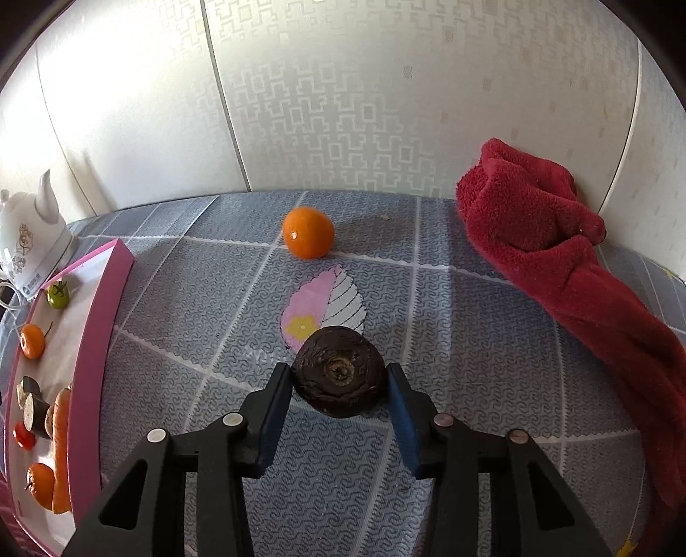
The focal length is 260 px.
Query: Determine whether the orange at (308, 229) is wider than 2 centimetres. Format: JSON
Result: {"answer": true}
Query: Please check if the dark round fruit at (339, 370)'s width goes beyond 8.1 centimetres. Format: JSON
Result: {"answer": false}
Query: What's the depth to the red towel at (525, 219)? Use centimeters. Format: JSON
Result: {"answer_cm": 10.9}
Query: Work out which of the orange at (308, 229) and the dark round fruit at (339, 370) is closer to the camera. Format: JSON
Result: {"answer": "dark round fruit"}
